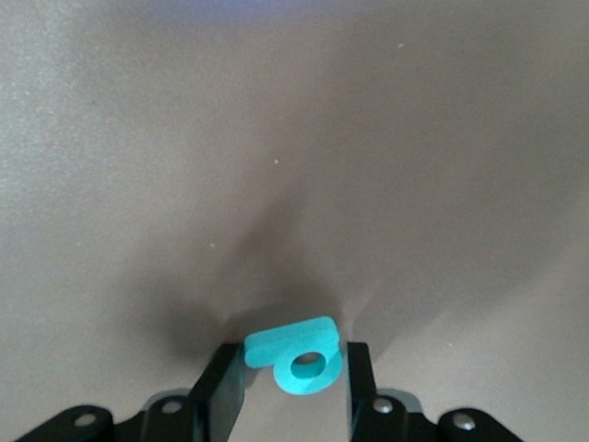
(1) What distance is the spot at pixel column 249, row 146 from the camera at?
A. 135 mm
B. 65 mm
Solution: A. 135 mm
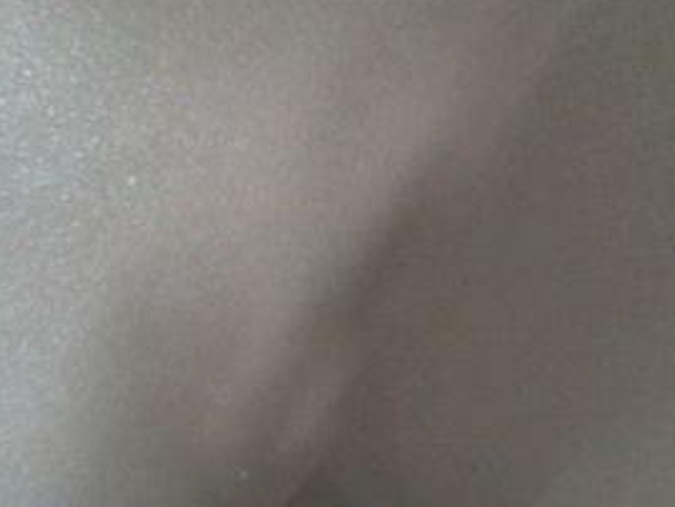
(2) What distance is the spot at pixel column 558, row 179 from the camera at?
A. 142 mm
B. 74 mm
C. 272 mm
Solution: A. 142 mm
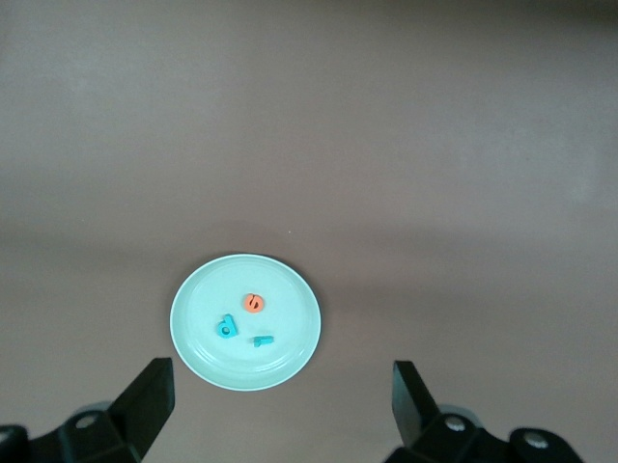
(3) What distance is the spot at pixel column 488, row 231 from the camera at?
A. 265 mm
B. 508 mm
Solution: B. 508 mm
